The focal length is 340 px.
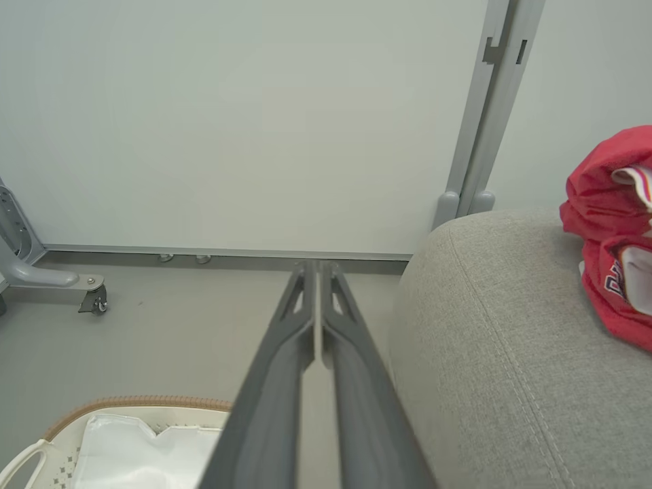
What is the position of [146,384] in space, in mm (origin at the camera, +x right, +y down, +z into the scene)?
(-346, 268, 593)

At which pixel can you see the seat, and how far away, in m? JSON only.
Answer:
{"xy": [503, 366], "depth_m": 0.254}

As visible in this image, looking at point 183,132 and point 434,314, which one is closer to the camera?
point 434,314

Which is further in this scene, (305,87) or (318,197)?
(318,197)

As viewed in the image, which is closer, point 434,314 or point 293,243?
point 434,314

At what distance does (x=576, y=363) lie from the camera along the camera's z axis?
231 mm

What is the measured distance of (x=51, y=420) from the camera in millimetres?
525

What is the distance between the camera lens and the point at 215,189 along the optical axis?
0.718m

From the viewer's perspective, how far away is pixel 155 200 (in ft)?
2.419

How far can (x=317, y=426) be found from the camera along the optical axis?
533mm

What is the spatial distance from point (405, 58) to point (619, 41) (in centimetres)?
33.6

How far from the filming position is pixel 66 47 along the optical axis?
0.571m

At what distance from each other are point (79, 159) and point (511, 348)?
84.2 centimetres

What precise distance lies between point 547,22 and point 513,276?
0.469m

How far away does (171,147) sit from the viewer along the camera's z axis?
0.667m

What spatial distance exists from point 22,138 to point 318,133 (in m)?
0.628

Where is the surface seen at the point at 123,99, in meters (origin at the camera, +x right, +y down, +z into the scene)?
(-0.384, -0.276, 0.619)

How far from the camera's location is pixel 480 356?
0.273m
